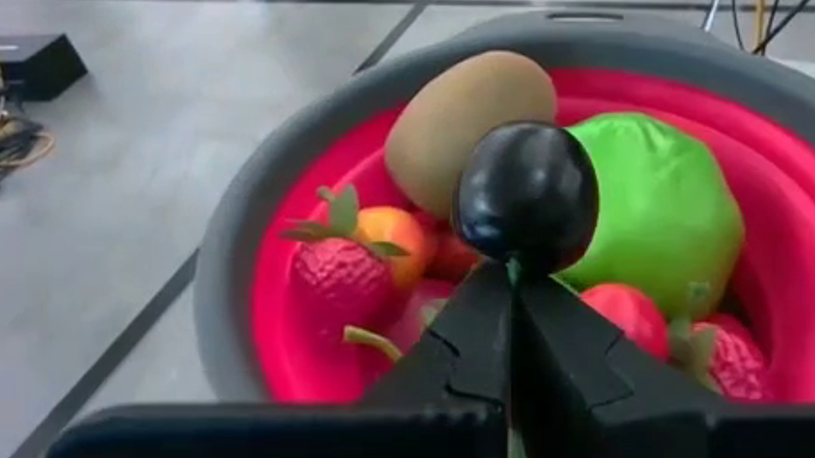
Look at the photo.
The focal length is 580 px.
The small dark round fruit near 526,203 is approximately 2.4 cm in width.
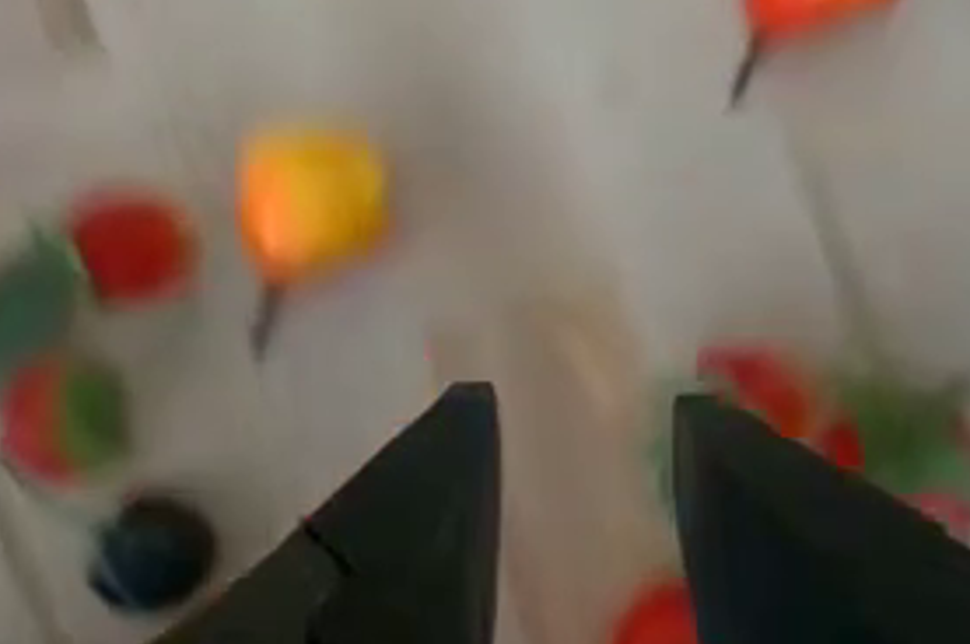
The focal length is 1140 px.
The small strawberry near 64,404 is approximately 2.5 cm in width.
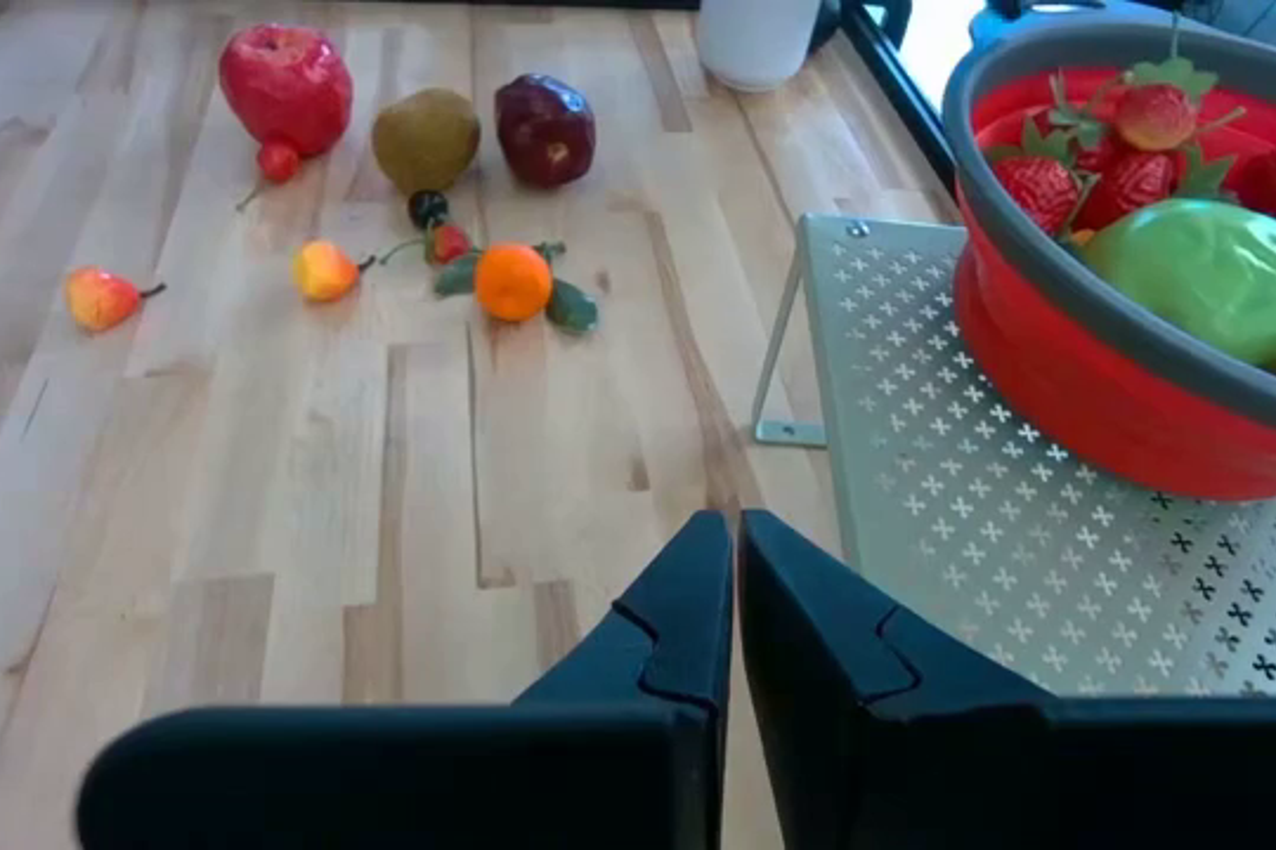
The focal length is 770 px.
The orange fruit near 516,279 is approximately 4.3 cm in width.
